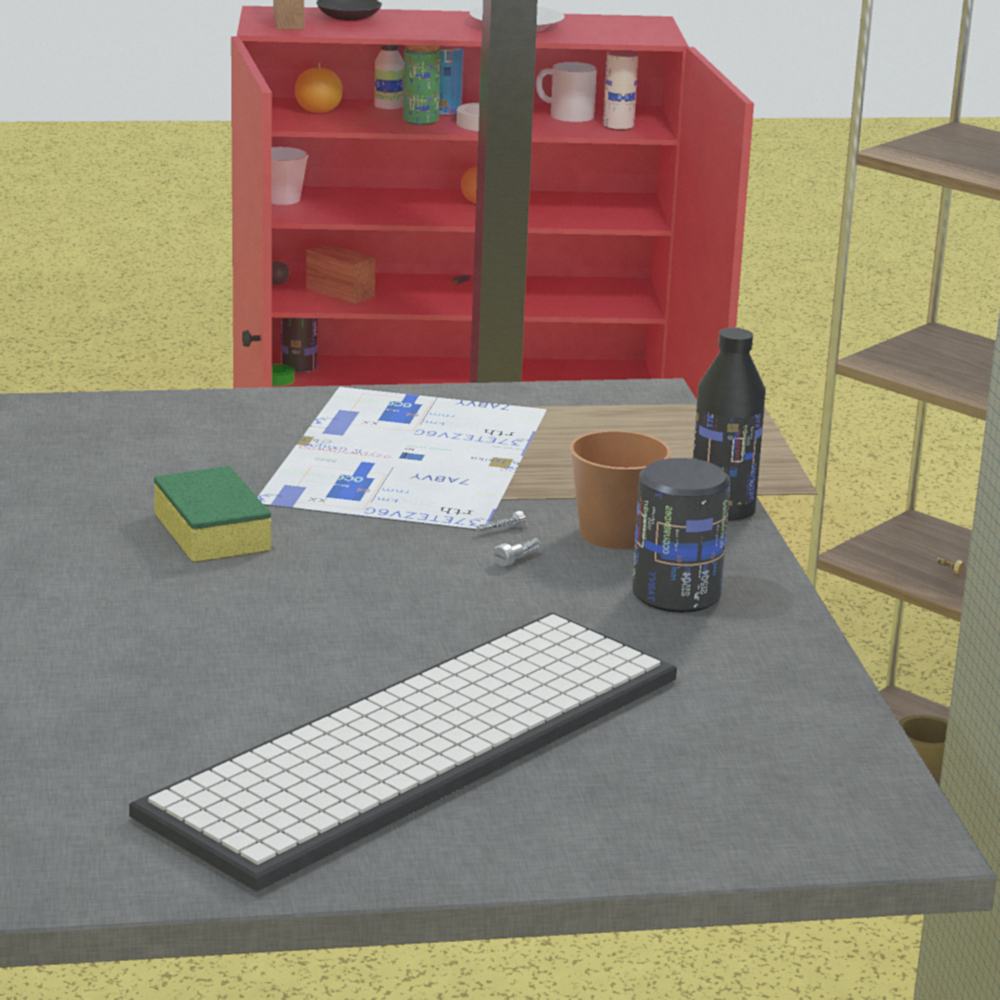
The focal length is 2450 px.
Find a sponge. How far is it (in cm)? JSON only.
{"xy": [212, 513], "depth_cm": 206.5}
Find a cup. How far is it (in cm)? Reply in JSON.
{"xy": [611, 483], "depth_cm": 208.2}
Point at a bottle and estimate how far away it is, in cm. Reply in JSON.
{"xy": [732, 419], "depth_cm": 213.9}
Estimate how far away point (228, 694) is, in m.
1.850
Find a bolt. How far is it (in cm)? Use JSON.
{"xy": [515, 520], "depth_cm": 214.4}
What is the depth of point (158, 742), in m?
1.779
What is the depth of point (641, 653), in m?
1.907
